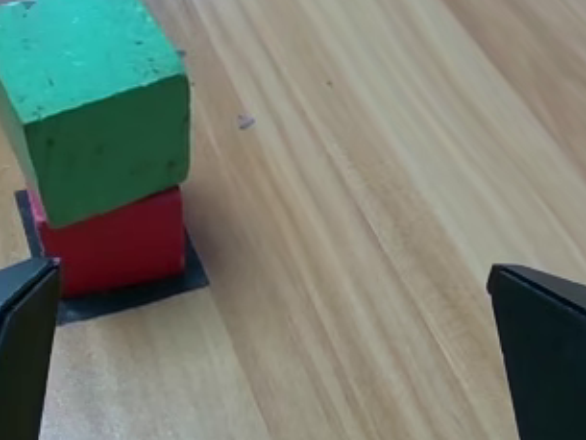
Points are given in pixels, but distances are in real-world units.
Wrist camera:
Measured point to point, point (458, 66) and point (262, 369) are 15.0 cm apart.
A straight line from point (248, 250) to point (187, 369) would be 4.5 cm long.
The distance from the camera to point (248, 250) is 23.9 cm.
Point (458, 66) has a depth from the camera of 30.0 cm.
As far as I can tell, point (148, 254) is 21.7 cm from the camera.
